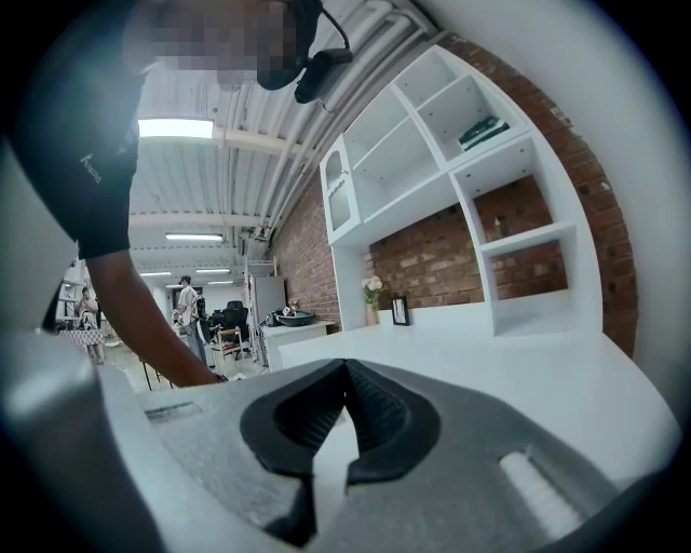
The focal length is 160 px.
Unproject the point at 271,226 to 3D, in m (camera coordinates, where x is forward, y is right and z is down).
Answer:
(2.985, -1.469, -0.966)

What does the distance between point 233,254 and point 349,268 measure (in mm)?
4625

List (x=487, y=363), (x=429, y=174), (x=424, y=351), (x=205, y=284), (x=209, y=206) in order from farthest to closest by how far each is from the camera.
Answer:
(x=205, y=284)
(x=209, y=206)
(x=429, y=174)
(x=424, y=351)
(x=487, y=363)

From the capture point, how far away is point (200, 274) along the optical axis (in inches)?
158.21

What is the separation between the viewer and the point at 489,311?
345 mm

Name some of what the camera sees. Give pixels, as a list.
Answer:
- distant person (186, 302)

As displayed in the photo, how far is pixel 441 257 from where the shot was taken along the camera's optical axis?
29.47 inches

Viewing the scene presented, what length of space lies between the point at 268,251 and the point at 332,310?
141.90 inches

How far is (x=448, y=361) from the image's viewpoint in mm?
345

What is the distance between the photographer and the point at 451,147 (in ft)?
1.879

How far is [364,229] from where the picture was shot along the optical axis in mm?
820

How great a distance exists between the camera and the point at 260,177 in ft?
7.328

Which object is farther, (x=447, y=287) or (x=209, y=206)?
(x=209, y=206)

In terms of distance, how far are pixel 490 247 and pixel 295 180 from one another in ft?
7.738

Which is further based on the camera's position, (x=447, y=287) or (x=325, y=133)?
(x=325, y=133)

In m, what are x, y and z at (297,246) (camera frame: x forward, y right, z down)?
(2.446, -0.751, -0.440)

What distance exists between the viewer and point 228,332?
6.765ft

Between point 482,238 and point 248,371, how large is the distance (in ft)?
10.229
